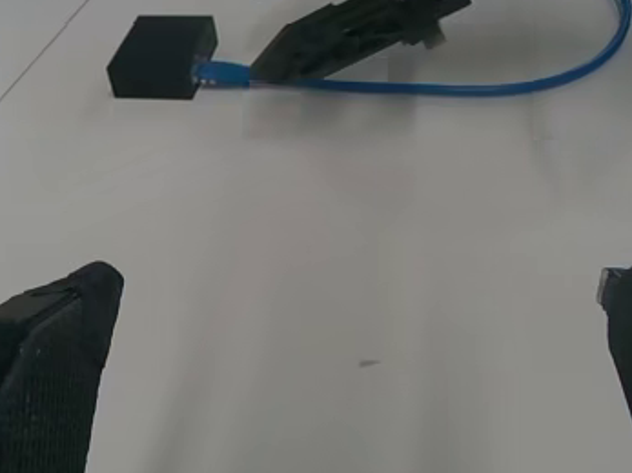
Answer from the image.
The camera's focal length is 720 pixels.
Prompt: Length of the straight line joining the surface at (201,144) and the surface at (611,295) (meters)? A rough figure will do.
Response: 0.27 metres.

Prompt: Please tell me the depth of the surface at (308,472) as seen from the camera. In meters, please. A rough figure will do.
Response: 0.22 metres.

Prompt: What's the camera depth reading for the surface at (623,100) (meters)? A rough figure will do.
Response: 0.34 metres.

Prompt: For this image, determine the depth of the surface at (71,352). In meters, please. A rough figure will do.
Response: 0.08 metres.

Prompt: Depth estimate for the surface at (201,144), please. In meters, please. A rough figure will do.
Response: 0.34 metres.

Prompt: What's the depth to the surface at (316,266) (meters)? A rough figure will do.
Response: 0.28 metres.

